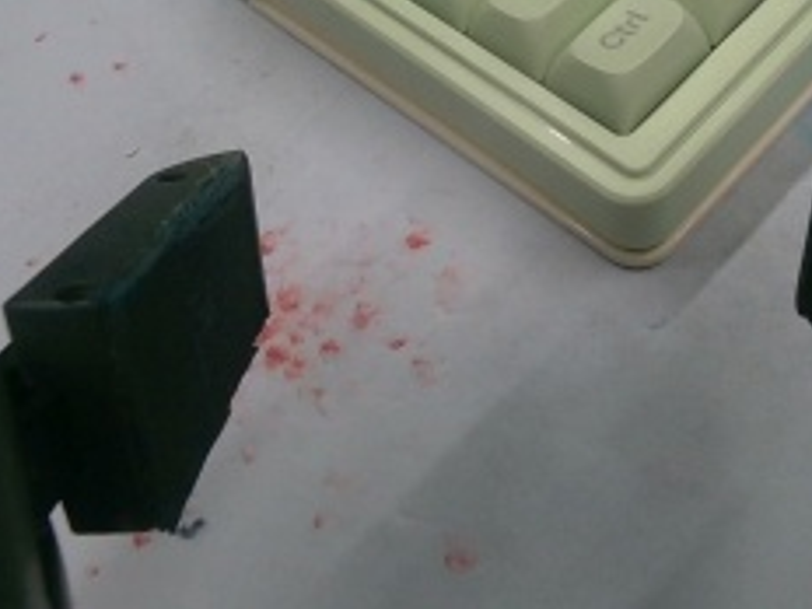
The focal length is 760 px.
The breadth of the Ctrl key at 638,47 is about 2.2 cm.
